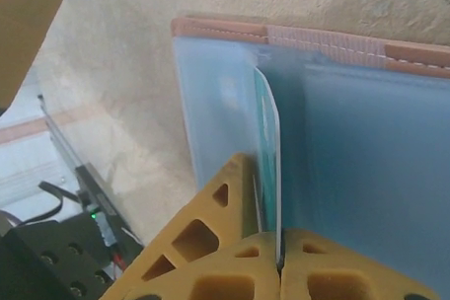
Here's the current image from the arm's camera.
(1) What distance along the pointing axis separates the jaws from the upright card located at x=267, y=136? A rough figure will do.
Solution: Around 0.03 metres forward.
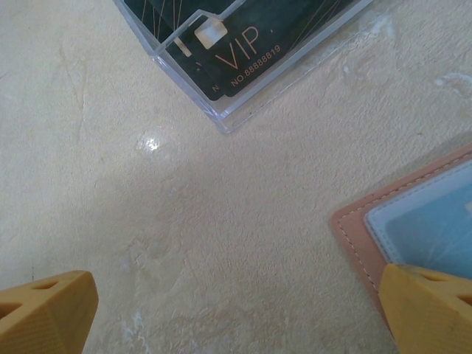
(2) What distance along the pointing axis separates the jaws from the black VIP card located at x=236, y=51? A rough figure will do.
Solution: Around 0.06 metres forward.
